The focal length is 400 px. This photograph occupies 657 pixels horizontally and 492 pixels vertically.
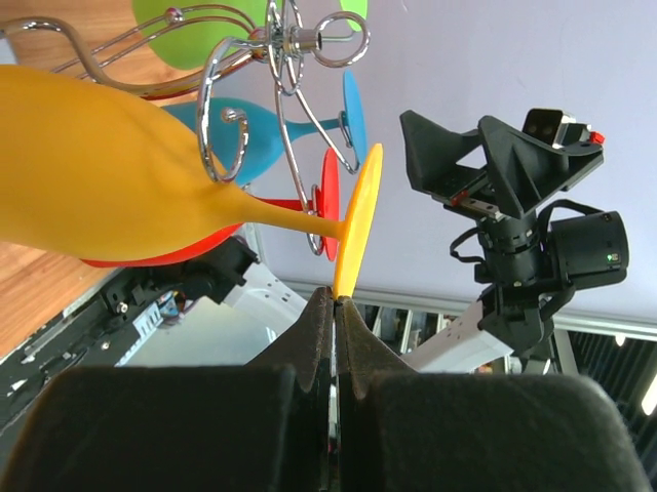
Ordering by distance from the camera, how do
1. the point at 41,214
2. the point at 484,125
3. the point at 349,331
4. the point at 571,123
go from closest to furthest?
the point at 349,331
the point at 41,214
the point at 484,125
the point at 571,123

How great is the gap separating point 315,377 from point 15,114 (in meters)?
0.15

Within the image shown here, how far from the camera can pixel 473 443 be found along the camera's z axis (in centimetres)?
3.0

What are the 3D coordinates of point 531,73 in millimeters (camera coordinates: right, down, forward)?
(294, -265, 595)

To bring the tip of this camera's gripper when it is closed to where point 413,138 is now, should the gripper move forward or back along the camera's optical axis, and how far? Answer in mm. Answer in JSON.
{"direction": "forward", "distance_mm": 225}

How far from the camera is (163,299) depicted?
2.047 ft

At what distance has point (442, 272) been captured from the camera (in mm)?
813

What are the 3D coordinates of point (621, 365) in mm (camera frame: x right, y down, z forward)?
(2115, 855, 2920)

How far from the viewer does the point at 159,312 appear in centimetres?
62.0

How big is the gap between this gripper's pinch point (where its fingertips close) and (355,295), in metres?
0.73

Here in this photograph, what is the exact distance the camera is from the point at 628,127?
594mm

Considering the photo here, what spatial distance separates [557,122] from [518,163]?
0.422ft

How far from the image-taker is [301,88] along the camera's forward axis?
709 millimetres

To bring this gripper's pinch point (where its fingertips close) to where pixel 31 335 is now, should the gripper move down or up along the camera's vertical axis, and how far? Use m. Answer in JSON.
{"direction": "down", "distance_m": 0.075}

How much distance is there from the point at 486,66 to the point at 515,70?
1.73 inches

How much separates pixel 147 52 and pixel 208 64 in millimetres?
511

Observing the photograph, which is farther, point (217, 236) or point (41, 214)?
point (217, 236)

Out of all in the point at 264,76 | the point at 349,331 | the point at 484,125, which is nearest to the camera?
the point at 349,331

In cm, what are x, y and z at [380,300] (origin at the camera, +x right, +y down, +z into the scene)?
(9.8, 11.1, 86.8)

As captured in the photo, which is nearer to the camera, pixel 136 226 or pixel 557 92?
pixel 136 226

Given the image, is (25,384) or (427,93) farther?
(427,93)

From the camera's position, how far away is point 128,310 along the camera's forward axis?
1.792ft

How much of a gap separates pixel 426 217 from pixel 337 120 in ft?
1.56

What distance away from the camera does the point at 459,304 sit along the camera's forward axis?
0.83m

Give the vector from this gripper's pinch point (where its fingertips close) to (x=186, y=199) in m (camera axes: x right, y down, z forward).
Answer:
(-0.057, -0.038, 0.007)

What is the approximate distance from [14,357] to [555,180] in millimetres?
545

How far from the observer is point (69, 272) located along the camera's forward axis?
1.524 ft
